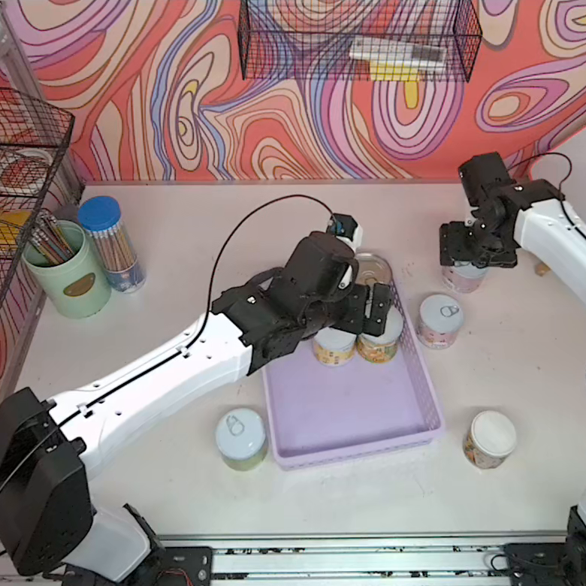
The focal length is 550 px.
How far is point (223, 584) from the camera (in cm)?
75.5
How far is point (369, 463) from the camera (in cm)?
84.9
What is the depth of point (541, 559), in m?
0.760
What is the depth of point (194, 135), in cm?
116.5
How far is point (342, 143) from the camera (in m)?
1.191
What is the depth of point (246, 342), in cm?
53.4
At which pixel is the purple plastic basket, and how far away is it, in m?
(318, 412), 0.903 m
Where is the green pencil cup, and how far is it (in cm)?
(63, 263), 91.5 cm
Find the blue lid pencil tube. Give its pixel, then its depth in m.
(101, 216), 0.907 m
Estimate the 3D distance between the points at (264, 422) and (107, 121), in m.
0.693
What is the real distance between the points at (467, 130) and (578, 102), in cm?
22.0
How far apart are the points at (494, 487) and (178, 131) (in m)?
0.882
